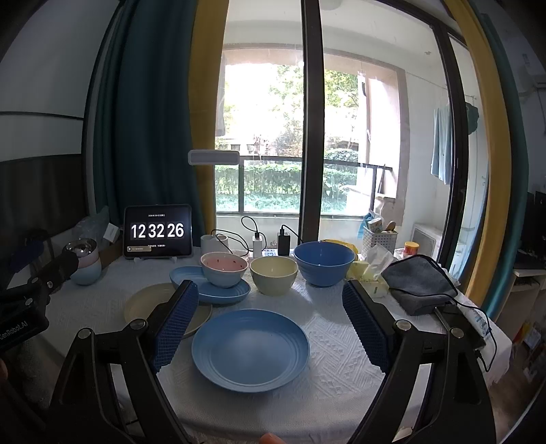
camera depth of the spot at pixel (440,156) ... 55.1 inches.
the spot at pixel (168,369) range from camera ... 9.9 inches.
the spot at pixel (197,103)–the spot at pixel (301,380) distance ... 29.7 inches.
proximity winner the spot at pixel (197,103) vs the spot at pixel (234,310) ... The spot at pixel (234,310).
